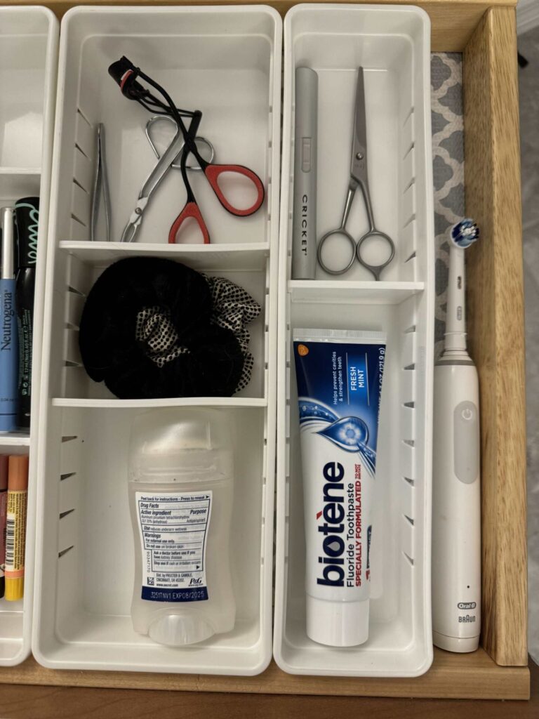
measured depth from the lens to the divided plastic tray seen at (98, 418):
456 millimeters
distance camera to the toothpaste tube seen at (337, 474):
415 millimeters
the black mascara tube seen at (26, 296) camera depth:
431 millimeters
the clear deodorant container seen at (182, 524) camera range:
407 millimeters
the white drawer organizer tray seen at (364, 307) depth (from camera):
454 millimeters
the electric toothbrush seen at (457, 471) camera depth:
417 millimeters
